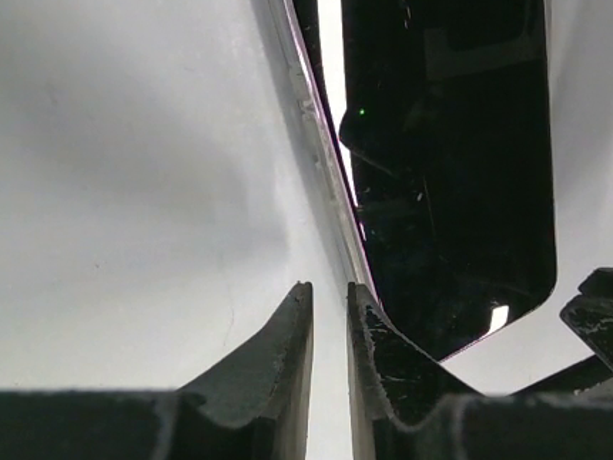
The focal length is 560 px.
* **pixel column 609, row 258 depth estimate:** 24 cm.
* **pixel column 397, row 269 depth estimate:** 17 cm.
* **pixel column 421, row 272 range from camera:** 17 cm.
